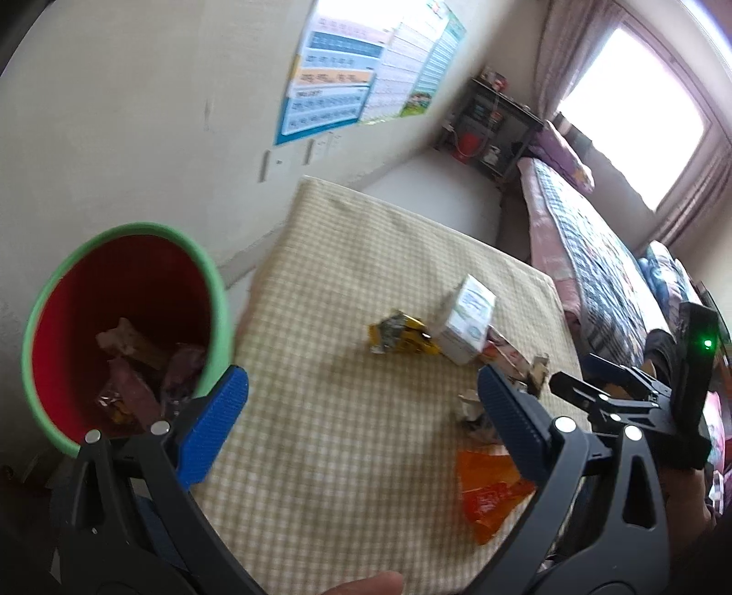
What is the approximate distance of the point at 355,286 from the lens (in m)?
0.329

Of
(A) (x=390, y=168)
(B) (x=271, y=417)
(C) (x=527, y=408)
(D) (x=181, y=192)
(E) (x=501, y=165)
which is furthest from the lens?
(E) (x=501, y=165)

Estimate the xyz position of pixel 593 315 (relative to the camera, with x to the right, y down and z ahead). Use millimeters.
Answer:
(482, 59, 445)

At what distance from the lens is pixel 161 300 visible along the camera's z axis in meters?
0.297

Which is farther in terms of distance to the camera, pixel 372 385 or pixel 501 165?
pixel 501 165

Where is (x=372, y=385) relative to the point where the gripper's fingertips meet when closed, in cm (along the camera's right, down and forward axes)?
(0.8, 6.0, 13.2)

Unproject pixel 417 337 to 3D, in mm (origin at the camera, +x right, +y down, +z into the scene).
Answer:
(54, 50, 281)

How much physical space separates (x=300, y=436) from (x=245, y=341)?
0.100 meters

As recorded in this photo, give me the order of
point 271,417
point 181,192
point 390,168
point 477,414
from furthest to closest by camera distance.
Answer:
point 390,168
point 181,192
point 477,414
point 271,417

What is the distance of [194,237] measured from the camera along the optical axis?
527 millimetres

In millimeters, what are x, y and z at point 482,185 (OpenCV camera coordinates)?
(950, -819, 2020)

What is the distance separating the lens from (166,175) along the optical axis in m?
0.358

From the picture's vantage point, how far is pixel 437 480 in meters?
0.218

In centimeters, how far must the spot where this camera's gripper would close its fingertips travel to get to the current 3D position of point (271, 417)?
13.3

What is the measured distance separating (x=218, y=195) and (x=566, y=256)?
0.869m

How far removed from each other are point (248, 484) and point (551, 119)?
280.5 centimetres

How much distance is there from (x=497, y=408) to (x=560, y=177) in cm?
212.1

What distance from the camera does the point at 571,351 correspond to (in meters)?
0.416

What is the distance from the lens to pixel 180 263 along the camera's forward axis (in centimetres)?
24.9

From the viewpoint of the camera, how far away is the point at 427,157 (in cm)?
194.0

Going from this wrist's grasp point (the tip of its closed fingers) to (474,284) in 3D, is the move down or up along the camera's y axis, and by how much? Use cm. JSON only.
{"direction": "up", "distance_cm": 3.9}

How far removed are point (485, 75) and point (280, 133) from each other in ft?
7.647

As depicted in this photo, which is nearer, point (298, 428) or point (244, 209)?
point (298, 428)

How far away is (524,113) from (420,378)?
2.425 m

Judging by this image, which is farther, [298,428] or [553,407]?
[553,407]

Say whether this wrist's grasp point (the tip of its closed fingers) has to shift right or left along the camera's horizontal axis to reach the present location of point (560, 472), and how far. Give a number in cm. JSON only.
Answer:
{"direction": "right", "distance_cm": 4.8}

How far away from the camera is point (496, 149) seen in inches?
80.97
